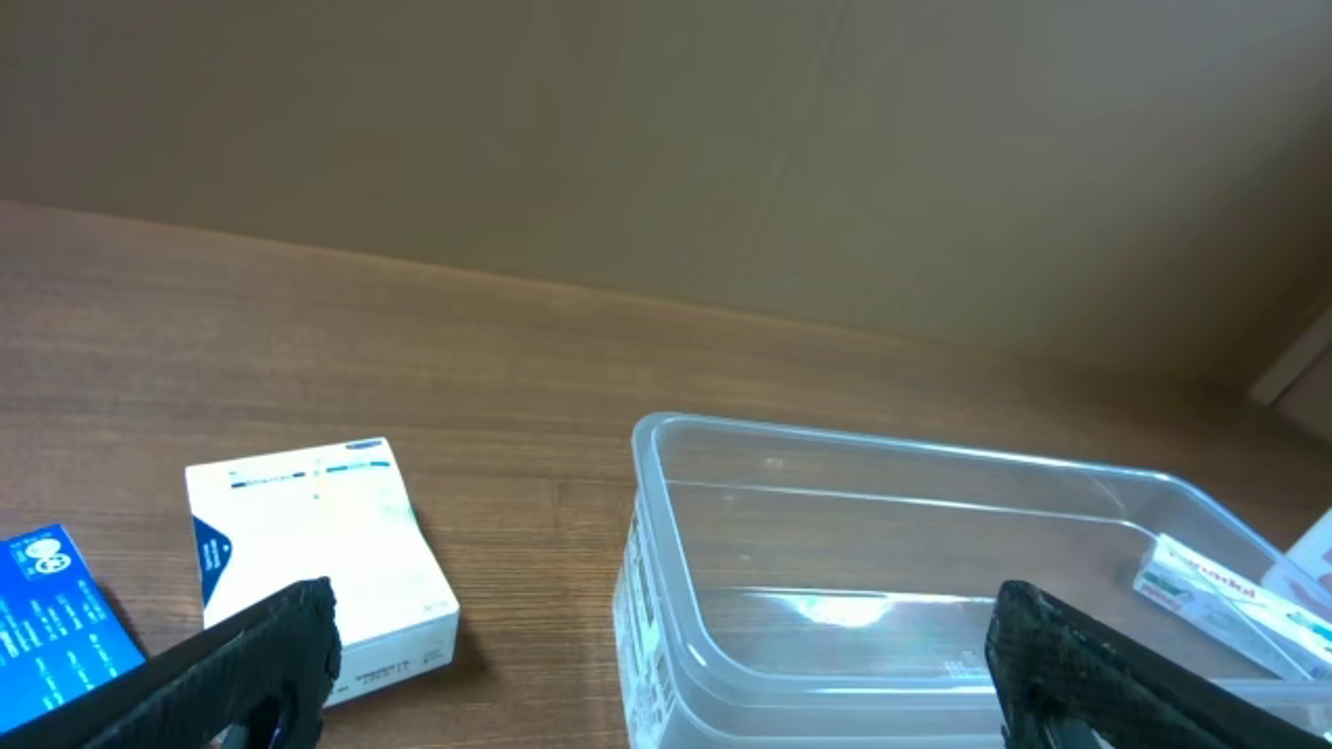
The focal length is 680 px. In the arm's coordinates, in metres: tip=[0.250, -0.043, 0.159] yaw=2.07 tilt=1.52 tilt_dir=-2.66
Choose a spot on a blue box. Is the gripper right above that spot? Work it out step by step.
Blue box: at (67, 646)
Going straight down, the gripper lands: below the image
Gap right in the image ≈ -0.154 m
Gap up in the image ≈ 0.073 m
Image right, in the arm's axes = (cos(yaw), sin(yaw)) = (cos(2.07), sin(2.07)) = (-0.479, 0.878)
Image up, in the arm's axes = (-sin(yaw), cos(yaw)) = (-0.878, -0.479)
Move = gap right * image right + gap up * image up = -0.154 * (-0.479, 0.878) + 0.073 * (-0.878, -0.479) = (0.010, -0.170) m
Target = tip + move = (0.250, -0.043) + (0.010, -0.170) = (0.260, -0.213) m
Length of the move = sqrt(0.010^2 + (-0.170)^2) = 0.170 m
Lined up (within 0.02 m)? 0.170 >= 0.02, so no
